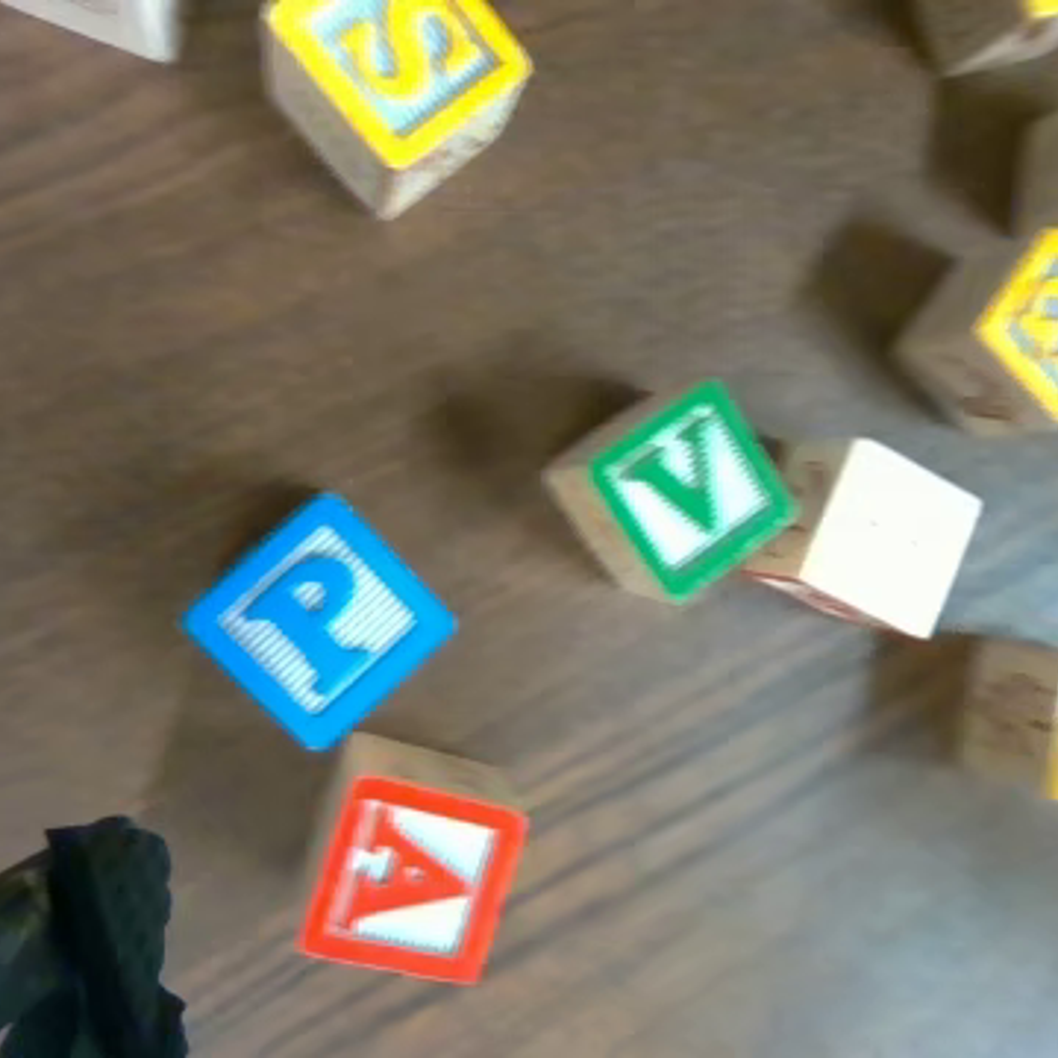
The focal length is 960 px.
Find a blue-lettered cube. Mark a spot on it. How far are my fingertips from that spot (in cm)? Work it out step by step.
Where the fingertips would meet: pixel (625, 868), depth ~ 9.5 cm
Blue-lettered cube: pixel (318, 621), depth ~ 15.2 cm
Forward = object depth - fingertip depth = 15.2 - 9.5 = 5.7 cm
Right of the fingertips ~ -4.9 cm
Down from the fingertips ~ -1.9 cm
Straight-line distance = sqrt(forward**2 + right**2 + down**2) = sqrt(5.7**2 + (-4.9)**2 + (-1.9)**2) = 7.8 cm
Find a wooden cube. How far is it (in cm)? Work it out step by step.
Pixel: (874, 545)
Opposite edges: (836, 612), (893, 452)
Span in pixels = sqrt((893 - 836)**2 + (612 - 452)**2) = 170 px
True span ~ 3.3 cm
Distance = focal length * true span / span in pixels = 960 * 3.3 / 170 = 18.6 cm
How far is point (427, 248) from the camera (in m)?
0.18
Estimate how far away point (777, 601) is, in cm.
21.0
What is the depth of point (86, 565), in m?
0.17
